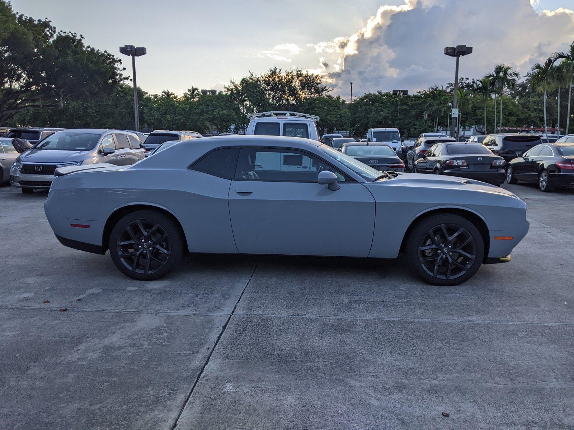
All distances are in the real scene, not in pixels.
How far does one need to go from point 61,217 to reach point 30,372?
2.39 m

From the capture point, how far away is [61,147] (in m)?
12.5

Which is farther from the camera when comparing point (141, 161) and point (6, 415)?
point (141, 161)

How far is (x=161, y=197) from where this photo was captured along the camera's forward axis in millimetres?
5066

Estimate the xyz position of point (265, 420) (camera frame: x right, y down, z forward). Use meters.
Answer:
(-0.12, 1.14, 2.72)

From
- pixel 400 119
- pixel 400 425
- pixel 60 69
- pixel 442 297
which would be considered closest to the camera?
pixel 400 425

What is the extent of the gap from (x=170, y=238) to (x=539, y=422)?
143 inches

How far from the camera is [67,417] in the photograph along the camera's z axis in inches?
107

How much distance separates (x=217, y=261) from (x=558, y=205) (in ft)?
28.0

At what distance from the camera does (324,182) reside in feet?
16.0

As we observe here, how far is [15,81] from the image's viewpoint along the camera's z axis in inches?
1448

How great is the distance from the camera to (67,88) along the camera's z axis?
39.4 m

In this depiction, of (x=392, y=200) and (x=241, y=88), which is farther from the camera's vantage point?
(x=241, y=88)

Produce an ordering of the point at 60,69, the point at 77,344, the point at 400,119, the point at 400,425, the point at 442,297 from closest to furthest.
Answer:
the point at 400,425, the point at 77,344, the point at 442,297, the point at 60,69, the point at 400,119

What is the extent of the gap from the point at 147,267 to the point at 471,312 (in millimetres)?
3216

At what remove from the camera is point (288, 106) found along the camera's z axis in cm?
4294

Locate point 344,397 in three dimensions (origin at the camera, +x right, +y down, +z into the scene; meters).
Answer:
(0.35, 1.10, 2.94)

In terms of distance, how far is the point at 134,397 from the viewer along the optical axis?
293cm

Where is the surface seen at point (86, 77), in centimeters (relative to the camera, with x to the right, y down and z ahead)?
(-1620, -1108, 3959)

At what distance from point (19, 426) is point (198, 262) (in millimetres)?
3344

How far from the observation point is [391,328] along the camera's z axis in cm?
397

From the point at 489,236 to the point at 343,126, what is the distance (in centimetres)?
4469

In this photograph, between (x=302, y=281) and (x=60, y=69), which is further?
(x=60, y=69)
